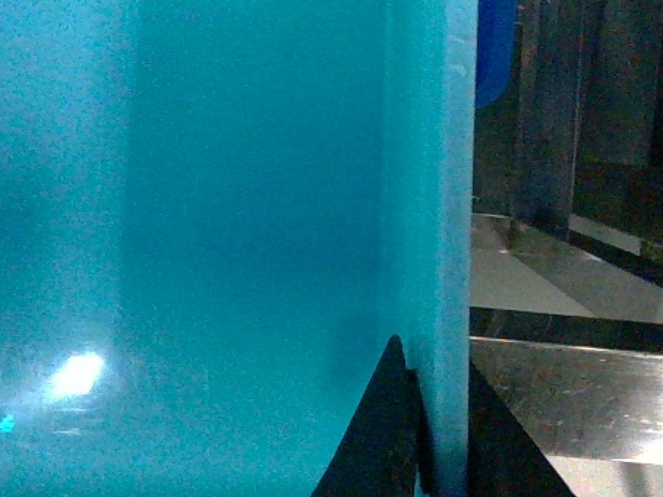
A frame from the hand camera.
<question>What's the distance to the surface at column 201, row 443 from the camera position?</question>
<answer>16.9 cm</answer>
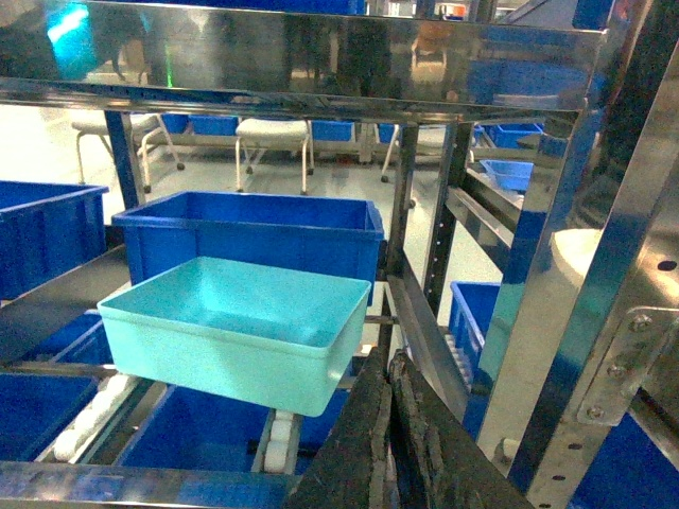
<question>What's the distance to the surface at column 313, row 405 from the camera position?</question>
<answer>52.1 cm</answer>
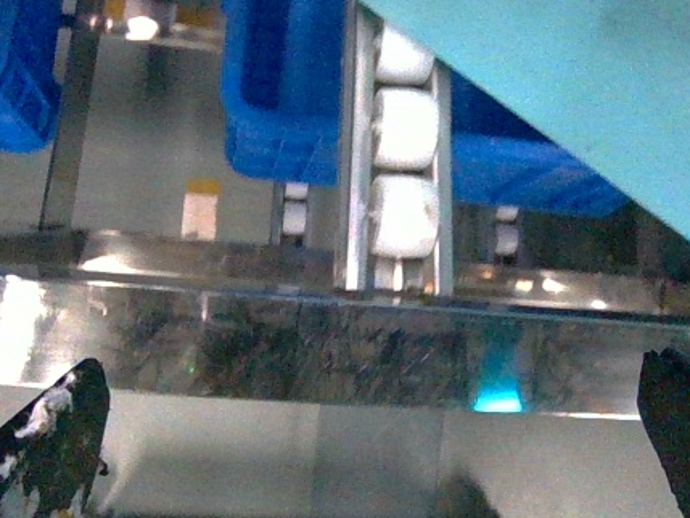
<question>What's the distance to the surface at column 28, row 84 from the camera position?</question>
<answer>49.9 cm</answer>
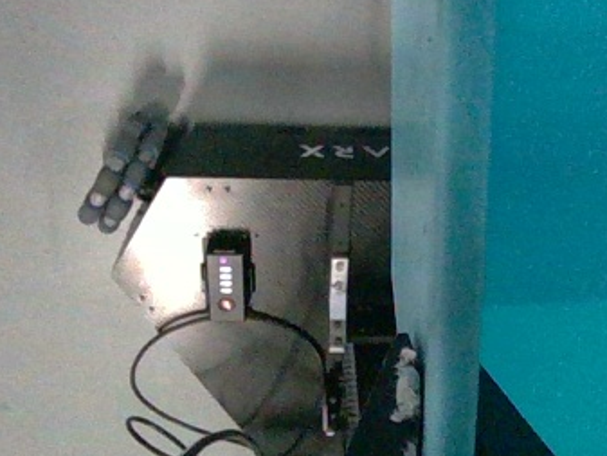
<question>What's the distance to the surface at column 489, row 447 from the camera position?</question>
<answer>7.3 cm</answer>
